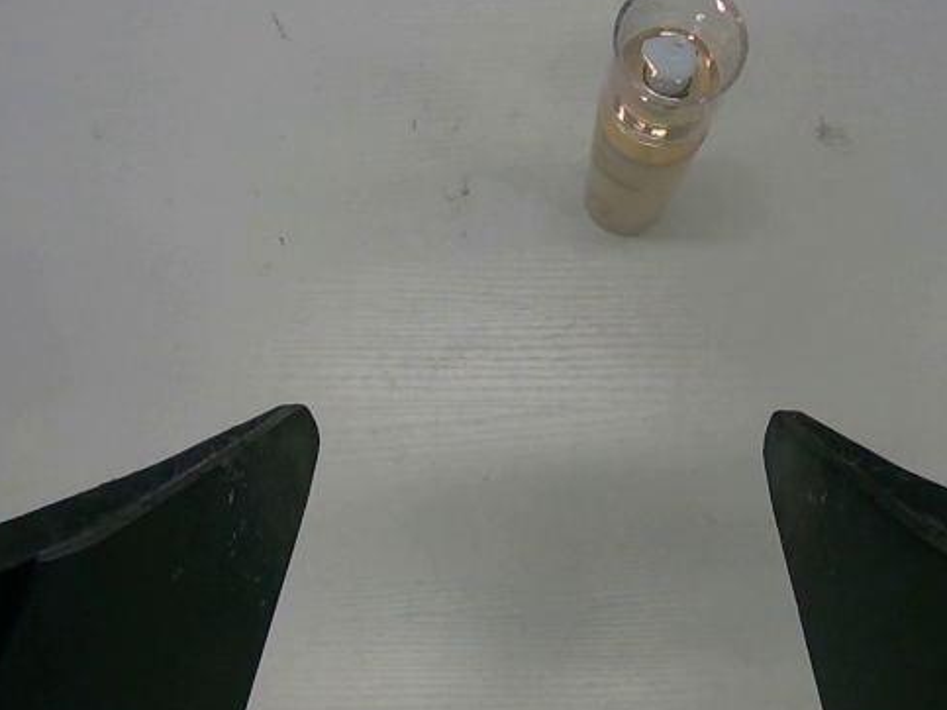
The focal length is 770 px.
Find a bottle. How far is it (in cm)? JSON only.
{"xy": [679, 38], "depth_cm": 23.5}
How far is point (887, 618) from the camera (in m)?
0.10
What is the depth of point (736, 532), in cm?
37.3
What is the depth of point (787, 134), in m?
0.40
